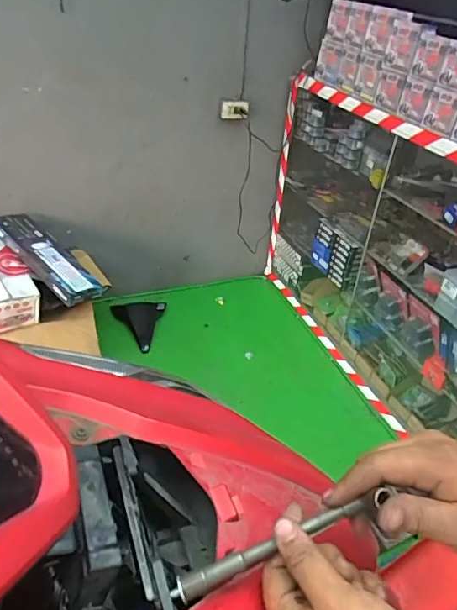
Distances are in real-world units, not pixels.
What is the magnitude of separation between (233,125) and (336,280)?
80.4 centimetres

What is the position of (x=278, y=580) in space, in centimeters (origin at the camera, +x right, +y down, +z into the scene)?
(3.3, 18.0, 31.0)

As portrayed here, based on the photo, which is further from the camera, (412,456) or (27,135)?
(27,135)

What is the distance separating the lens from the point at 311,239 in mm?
2258

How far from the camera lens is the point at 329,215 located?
6.692ft

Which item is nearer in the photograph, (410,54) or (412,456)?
(412,456)

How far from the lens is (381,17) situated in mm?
1573

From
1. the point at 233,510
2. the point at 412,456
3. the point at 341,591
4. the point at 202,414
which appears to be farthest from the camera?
the point at 202,414

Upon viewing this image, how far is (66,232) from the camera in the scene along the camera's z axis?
85.84 inches

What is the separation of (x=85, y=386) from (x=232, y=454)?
145mm

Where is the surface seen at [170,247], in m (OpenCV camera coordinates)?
(-0.294, -0.291, 2.394)

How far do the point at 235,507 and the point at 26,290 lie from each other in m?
1.51

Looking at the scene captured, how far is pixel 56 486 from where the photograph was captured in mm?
261

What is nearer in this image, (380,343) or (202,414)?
(202,414)

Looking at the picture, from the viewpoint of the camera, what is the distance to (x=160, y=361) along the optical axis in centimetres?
212.0

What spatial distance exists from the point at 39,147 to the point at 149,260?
0.72 m

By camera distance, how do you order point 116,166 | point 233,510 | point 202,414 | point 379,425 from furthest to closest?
1. point 116,166
2. point 379,425
3. point 202,414
4. point 233,510

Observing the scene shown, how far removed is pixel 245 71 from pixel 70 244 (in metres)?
1.10

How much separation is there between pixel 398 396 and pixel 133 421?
1.57m

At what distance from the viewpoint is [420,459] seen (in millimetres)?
317

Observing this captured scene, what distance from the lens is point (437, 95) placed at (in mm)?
1398

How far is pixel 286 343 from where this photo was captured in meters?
2.20

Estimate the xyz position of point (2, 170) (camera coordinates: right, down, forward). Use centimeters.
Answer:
(-91.8, -54.9, 194.4)
